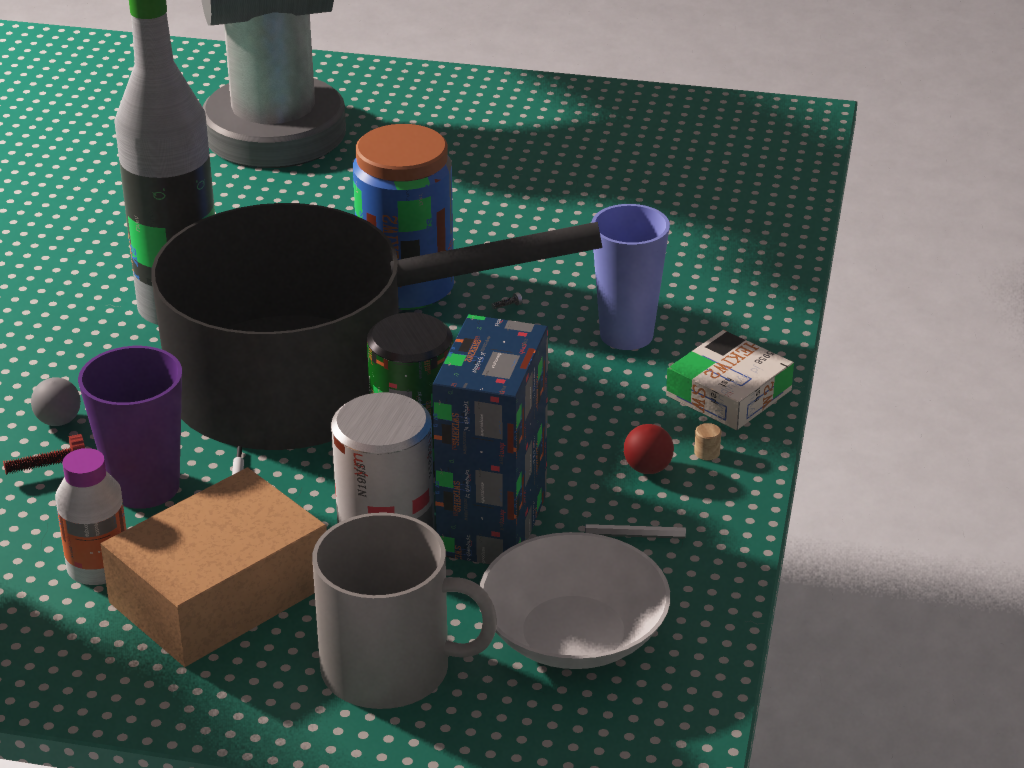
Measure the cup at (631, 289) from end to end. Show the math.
Physical span ≈ 12.4 cm
Opposite edges: (631, 204), (631, 349)
Span in the image = 349 - 204 = 145 px
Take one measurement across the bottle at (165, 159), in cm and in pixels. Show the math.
Physical span ≈ 7.5 cm
Opposite edges: (120, 164), (209, 155)
Span in the image = √((209 - 120)² + (164 - 155)²) = 89 px
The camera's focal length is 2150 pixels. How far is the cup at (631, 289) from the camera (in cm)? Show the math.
Depth = focal length × physical span / span in the image = 2150 × 12.4 / 145 = 183.9 cm
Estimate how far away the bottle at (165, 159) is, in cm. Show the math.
Depth = focal length × physical span / span in the image = 2150 × 7.5 / 89 = 181.2 cm
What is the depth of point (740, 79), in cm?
398.6
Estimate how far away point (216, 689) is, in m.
1.507
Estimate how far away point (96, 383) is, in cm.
165.6
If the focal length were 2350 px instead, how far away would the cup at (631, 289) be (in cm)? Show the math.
Depth = focal length × physical span / span in the image = 2350 × 12.4 / 145 = 201.0 cm
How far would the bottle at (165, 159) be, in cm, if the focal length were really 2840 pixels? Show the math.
Depth = focal length × physical span / span in the image = 2840 × 7.5 / 89 = 239.3 cm
